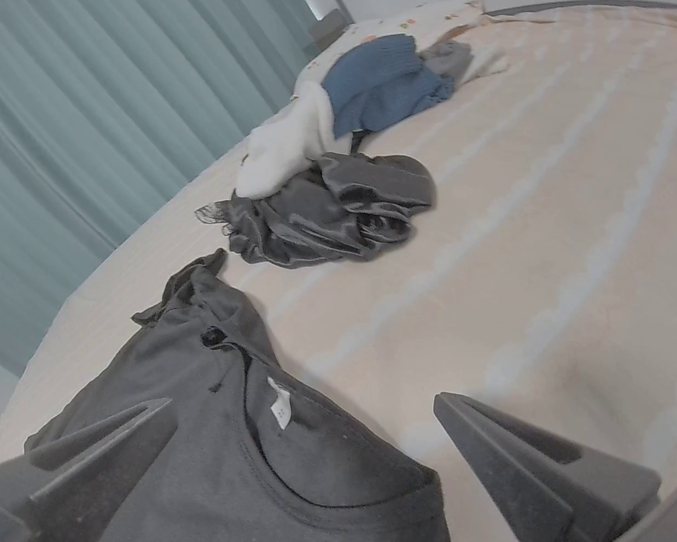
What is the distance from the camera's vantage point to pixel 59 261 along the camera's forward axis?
1.197m

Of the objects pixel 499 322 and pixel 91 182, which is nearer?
pixel 499 322

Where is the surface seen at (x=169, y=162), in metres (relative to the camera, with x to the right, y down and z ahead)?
(-0.875, -0.571, 1.260)

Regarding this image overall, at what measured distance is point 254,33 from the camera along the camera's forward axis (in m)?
1.138

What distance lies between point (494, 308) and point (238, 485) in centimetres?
17.7

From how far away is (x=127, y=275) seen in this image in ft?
1.970

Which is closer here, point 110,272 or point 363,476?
point 363,476

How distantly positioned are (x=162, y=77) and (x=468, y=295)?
1.595 meters

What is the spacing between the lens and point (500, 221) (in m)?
0.184

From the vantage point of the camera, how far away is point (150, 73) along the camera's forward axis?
1.004 m

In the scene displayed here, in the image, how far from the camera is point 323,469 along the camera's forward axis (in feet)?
0.426

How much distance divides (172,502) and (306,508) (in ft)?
0.360

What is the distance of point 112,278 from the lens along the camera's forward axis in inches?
26.54

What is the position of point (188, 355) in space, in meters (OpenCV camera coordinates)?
(-0.142, 0.083, 0.243)

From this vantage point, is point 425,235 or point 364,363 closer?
point 364,363

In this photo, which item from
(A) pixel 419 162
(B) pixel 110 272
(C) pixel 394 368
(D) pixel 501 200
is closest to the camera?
(C) pixel 394 368

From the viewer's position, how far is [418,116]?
365 mm

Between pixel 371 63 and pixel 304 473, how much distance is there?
419mm

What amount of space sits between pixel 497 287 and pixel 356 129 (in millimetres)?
304

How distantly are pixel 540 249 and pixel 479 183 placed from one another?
0.284 ft

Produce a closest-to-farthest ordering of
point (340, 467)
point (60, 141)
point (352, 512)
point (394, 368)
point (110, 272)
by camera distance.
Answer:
point (352, 512) → point (340, 467) → point (394, 368) → point (110, 272) → point (60, 141)

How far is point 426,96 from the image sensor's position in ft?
1.165

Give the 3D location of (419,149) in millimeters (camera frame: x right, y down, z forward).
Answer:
(94, -135, 302)
